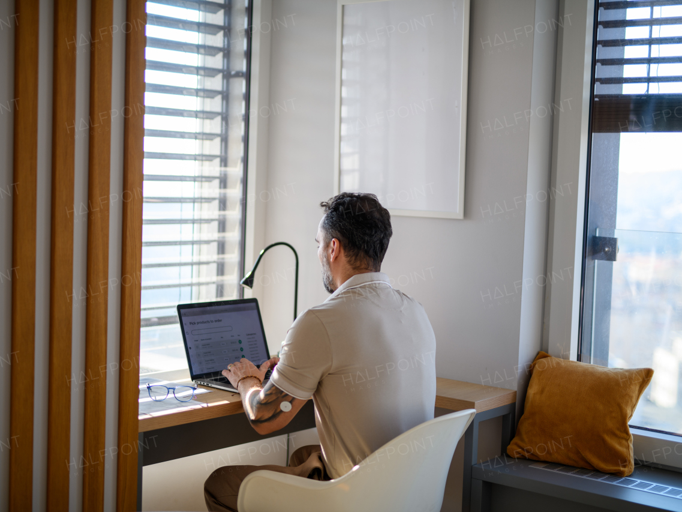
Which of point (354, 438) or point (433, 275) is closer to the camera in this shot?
point (354, 438)

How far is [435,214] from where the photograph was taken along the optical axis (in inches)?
104

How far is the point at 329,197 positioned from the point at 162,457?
4.18ft

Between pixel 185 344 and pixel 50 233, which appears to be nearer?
pixel 50 233

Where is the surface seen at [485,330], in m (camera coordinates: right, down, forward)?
(0.55, 0.28, 2.55)

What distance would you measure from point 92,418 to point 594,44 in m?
2.18

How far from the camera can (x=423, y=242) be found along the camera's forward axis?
8.78 ft

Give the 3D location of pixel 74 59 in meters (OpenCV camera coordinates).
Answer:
(-0.66, -0.49, 1.64)

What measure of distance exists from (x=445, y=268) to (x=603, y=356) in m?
0.69

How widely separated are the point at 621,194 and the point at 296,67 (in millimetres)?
1500

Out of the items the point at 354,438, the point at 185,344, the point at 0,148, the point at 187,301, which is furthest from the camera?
the point at 187,301

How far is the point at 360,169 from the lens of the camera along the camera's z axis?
2821mm

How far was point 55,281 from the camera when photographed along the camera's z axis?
65.1 inches

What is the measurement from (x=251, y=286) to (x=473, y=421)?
0.96m

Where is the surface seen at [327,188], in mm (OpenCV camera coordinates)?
(-61, -298, 2947)

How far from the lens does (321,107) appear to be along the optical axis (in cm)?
296

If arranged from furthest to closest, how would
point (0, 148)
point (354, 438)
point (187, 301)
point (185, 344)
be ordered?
point (187, 301), point (185, 344), point (354, 438), point (0, 148)

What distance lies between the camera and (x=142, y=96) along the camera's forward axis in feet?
5.81

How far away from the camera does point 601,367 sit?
8.07 feet

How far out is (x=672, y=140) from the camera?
2415mm

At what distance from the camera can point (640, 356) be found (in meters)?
2.49

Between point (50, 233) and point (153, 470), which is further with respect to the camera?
point (153, 470)

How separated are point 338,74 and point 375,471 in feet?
5.93
